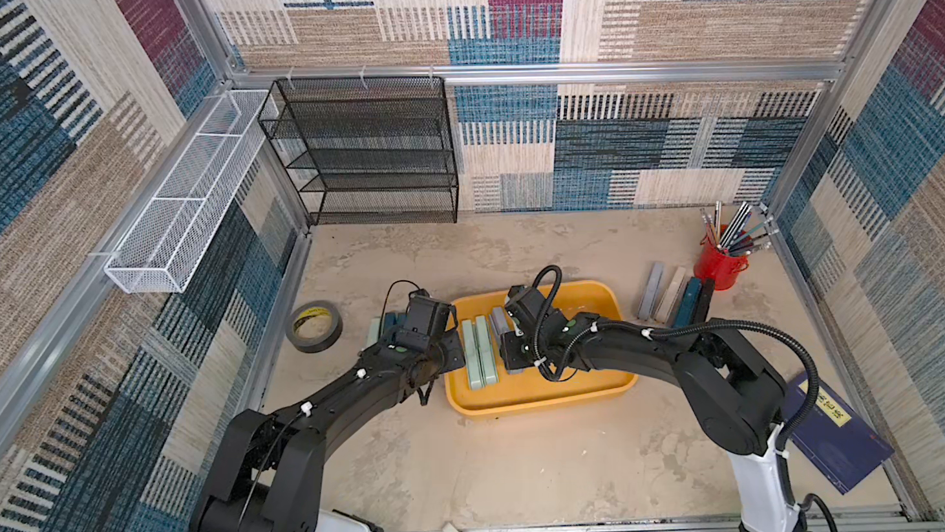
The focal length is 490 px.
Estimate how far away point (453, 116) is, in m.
1.061
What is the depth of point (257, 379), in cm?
101.2
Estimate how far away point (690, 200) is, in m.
1.257
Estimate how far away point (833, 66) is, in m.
0.959
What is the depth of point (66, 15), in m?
0.619
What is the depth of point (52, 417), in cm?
59.5
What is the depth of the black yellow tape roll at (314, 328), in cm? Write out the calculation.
Edge pixels: (286, 328), (341, 328)
Real span ~ 11.6 cm
Apparent span = 341 - 286 = 55 px
Depth = focal length * real span / apparent span = 490 * 11.6 / 55 = 103.3 cm
